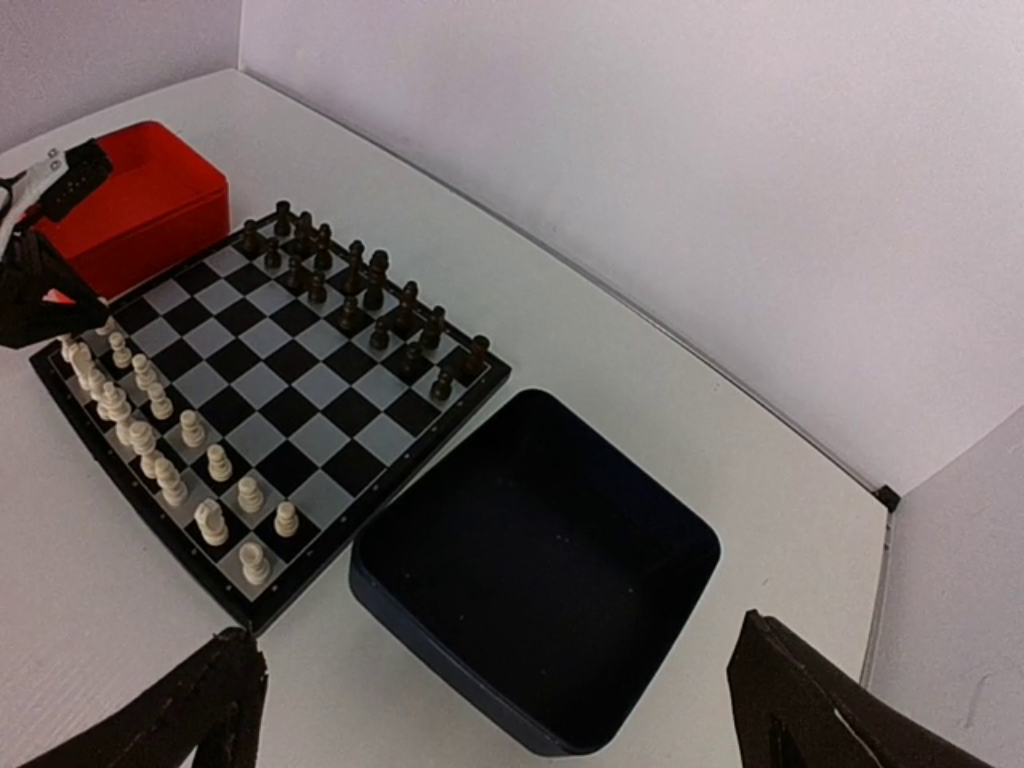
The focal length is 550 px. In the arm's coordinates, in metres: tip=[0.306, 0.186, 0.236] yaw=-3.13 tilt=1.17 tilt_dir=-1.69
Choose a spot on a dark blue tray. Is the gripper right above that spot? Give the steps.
Dark blue tray: pixel (535, 568)
Spot straight below the gripper: (383, 732)
Gap right in the image ≈ 0.096 m
Gap up in the image ≈ 0.116 m
Image right, in the arm's axes = (cos(yaw), sin(yaw)) = (cos(-3.13), sin(-3.13)) = (-1.000, -0.012)
Image up, in the arm's axes = (-sin(yaw), cos(yaw)) = (0.012, -1.000)
Move = gap right * image right + gap up * image up = 0.096 * (-1.000, -0.012) + 0.116 * (0.012, -1.000) = (-0.095, -0.117) m
New position = tip + move = (0.306, 0.186) + (-0.095, -0.117) = (0.211, 0.069) m
Distance to move = sqrt((-0.095)^2 + (-0.117)^2) = 0.151 m
Lined up (within 0.02 m)? 0.151 >= 0.02, so no
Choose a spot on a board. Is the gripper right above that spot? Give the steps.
Board: pixel (314, 412)
Spot straight below the gripper: (383, 732)
Gap right in the image ≈ -0.069 m
Gap up in the image ≈ 0.206 m
Image right, in the arm's axes = (cos(yaw), sin(yaw)) = (cos(-3.13), sin(-3.13)) = (-1.000, -0.012)
Image up, in the arm's axes = (-sin(yaw), cos(yaw)) = (0.012, -1.000)
Move = gap right * image right + gap up * image up = -0.069 * (-1.000, -0.012) + 0.206 * (0.012, -1.000) = (0.071, -0.205) m
New position = tip + move = (0.306, 0.186) + (0.071, -0.205) = (0.377, -0.019) m
Distance to move = sqrt(0.071^2 + (-0.205)^2) = 0.217 m
Lined up (within 0.02 m)? 0.217 >= 0.02, so no
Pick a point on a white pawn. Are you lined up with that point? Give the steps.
White pawn: pixel (253, 560)
Spot straight below the gripper: (383, 732)
Gap right in the image ≈ -0.083 m
Gap up in the image ≈ 0.082 m
Image right, in the arm's axes = (cos(yaw), sin(yaw)) = (cos(-3.13), sin(-3.13)) = (-1.000, -0.012)
Image up, in the arm's axes = (-sin(yaw), cos(yaw)) = (0.012, -1.000)
Move = gap right * image right + gap up * image up = -0.083 * (-1.000, -0.012) + 0.082 * (0.012, -1.000) = (0.084, -0.081) m
New position = tip + move = (0.306, 0.186) + (0.084, -0.081) = (0.390, 0.105) m
Distance to move = sqrt(0.084^2 + (-0.081)^2) = 0.117 m
Lined up (within 0.02 m)? 0.117 >= 0.02, so no
